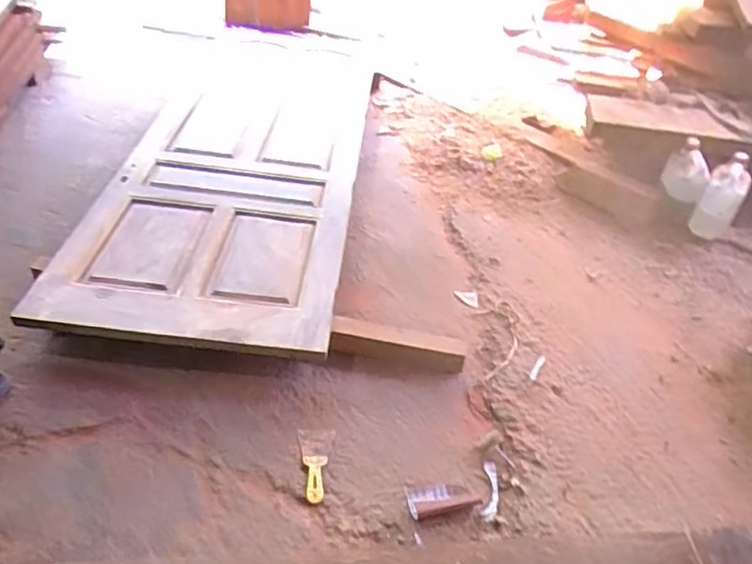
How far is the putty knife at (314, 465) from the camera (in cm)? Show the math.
Opposite edges: (316, 429), (315, 505)
Physical size across the line of sight ≈ 18.7 cm
Size in the image = √((316 − 315)² + (505 − 429)²) = 76 px
Focal length ≈ 600 px
Distance = focal length × physical size / size in the image = 600 × 18.7 / 76 = 147.6 cm
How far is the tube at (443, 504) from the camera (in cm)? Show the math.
Opposite edges: (411, 516), (480, 496)
Physical size across the line of sight ≈ 17.1 cm
Size in the image = √((480 − 411)² + (516 − 496)²) = 72 px
Distance = focal length × physical size / size in the image = 600 × 17.1 / 72 = 142.5 cm
